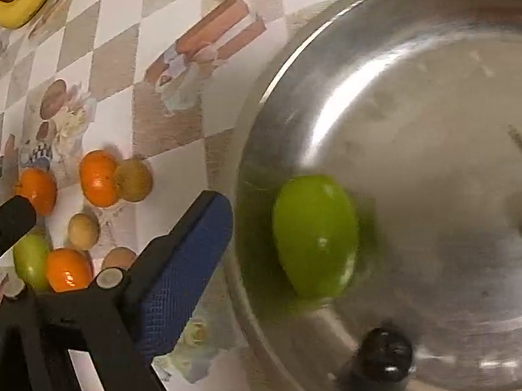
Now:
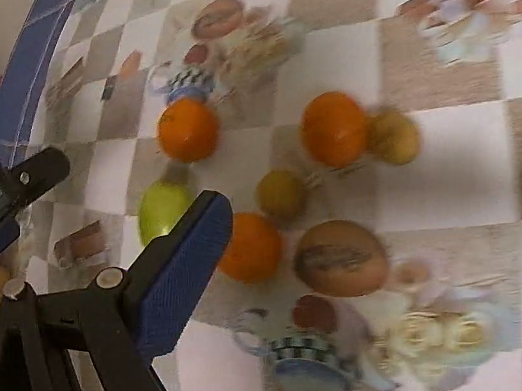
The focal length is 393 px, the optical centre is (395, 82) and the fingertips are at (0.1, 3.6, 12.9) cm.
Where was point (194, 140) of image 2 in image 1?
[38, 200]
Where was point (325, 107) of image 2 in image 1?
[85, 163]
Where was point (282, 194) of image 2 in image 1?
[82, 232]
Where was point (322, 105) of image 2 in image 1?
[84, 162]
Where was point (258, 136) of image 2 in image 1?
[76, 191]
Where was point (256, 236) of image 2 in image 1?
[67, 263]
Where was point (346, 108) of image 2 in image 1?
[97, 162]
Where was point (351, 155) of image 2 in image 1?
[110, 198]
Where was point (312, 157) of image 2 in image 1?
[90, 202]
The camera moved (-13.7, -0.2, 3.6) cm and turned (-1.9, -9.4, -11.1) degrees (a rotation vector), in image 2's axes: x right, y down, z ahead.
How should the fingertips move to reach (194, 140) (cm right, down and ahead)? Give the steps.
In image 1: (38, 200)
Lens distortion: too large to triangulate
Depth ≈ 21.0 cm
Right of the camera ≈ -11.9 cm
Down from the camera ≈ 3.4 cm
Offset = (right, down, depth) − fingertips = (-11.9, 3.4, 21.0) − (0.1, 3.6, 12.9) = (-12.0, -0.2, 8.1) cm
Between the fingers? no
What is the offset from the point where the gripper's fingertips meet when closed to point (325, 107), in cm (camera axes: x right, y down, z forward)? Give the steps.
In image 1: (85, 163)
Lens distortion: too large to triangulate
Depth ≈ 18.5 cm
Right of the camera = (x − centre x) × depth / focal length = (325 − 395) × 18.5 / 393 = -3.3 cm
Down from the camera = (y − centre y) × depth / focal length = (107 − 82) × 18.5 / 393 = 1.2 cm
Offset = (right, down, depth) − fingertips = (-3.3, 1.2, 18.5) − (0.1, 3.6, 12.9) = (-3.4, -2.4, 5.6) cm
Between the fingers? no
